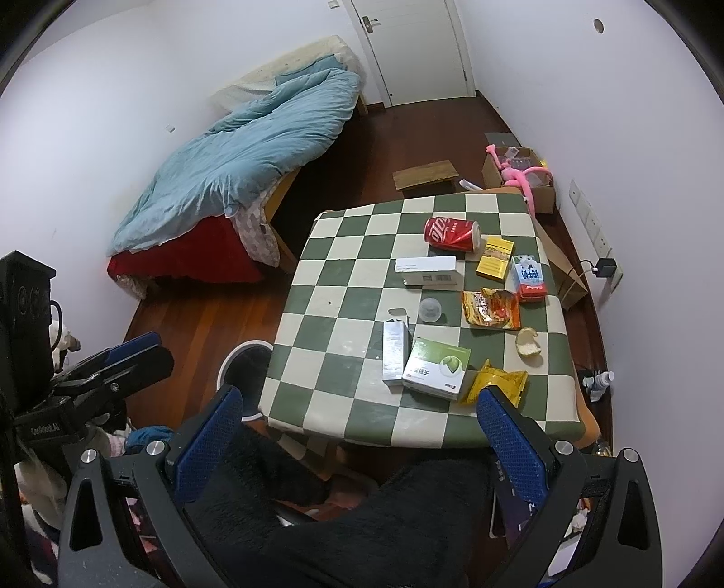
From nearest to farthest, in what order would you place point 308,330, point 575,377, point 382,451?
1. point 575,377
2. point 308,330
3. point 382,451

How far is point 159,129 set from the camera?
5.502 ft

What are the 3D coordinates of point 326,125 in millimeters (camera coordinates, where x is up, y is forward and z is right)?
(963, 1260, -184)

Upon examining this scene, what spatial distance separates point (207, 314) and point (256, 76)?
8.039ft

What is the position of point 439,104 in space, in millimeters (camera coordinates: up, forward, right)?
(1941, 2089, 754)

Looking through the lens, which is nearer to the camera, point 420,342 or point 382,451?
point 420,342

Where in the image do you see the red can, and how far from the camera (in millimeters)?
(453,233), 523 millimeters

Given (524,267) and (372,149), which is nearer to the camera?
(524,267)

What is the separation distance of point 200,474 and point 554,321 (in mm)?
523

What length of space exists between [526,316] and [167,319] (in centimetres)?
193.9

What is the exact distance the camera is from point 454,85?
1.956 meters

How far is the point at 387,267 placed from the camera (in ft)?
1.943

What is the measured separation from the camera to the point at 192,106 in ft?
6.395

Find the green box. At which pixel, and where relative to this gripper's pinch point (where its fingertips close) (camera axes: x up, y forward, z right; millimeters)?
(437, 368), offset (-53, 255, 109)

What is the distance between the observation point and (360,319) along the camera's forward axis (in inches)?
21.50

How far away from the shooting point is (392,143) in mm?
1814

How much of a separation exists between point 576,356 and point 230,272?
151.1 cm

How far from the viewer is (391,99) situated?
7.268ft

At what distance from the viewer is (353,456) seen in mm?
781

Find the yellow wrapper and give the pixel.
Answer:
(500, 381)
